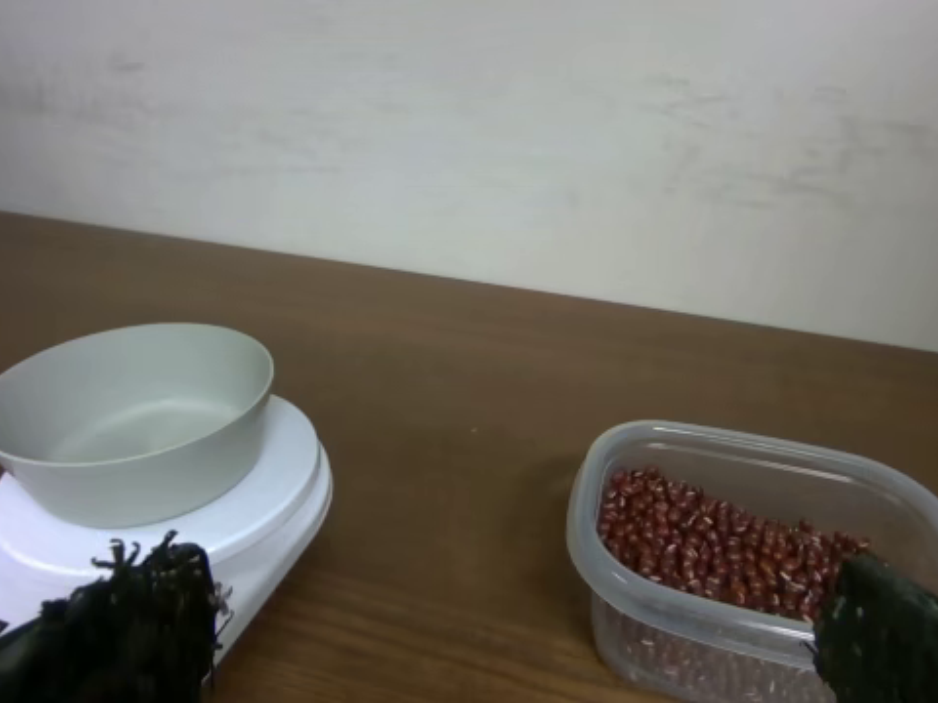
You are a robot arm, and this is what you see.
(1) To set a cup down as far from the white scale at 0,563 as possible, which side of the image should it go on, left or right?
Solution: right
(2) Would a gripper entering from the left border of the photo reach the white scale at 0,563 sooner than one entering from the right border?
Solution: yes
